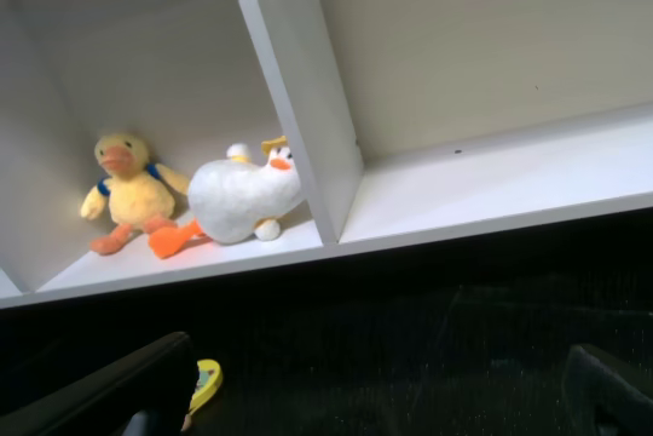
For horizontal centring in the image, the yellow duck plush @ <133, 191> has to move to the right.
Moving the yellow duck plush @ <133, 191> over to the white bird plush @ <243, 194> requires a horizontal shift in the frame to the right.
